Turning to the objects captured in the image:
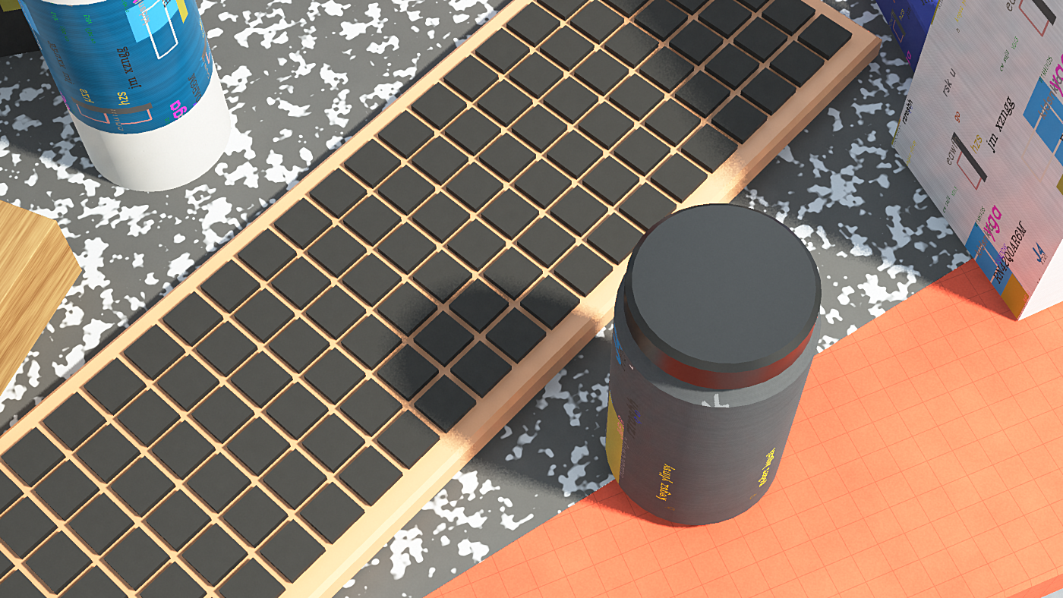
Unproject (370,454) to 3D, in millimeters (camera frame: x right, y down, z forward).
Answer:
(-58, 55, 551)

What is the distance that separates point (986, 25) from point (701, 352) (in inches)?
6.90

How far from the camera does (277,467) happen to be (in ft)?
1.80

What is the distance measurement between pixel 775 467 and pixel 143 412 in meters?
0.23

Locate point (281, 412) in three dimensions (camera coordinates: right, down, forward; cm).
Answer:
(-9.1, 4.1, 55.9)

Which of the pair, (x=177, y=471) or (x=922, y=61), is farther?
(x=922, y=61)

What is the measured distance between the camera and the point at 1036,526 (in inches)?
21.76

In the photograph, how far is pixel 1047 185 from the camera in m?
0.54

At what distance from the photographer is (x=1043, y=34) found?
50.4 cm

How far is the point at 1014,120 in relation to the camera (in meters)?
0.54

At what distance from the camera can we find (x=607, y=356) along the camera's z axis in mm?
588

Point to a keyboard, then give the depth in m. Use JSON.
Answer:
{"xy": [402, 299], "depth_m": 0.582}

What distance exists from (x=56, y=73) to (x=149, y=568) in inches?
7.37

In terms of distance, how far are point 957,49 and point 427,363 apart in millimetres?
224

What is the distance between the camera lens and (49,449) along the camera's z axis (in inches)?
21.77

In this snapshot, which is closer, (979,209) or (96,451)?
(96,451)

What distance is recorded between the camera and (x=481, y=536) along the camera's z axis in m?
0.55

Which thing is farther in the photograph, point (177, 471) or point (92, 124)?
point (92, 124)
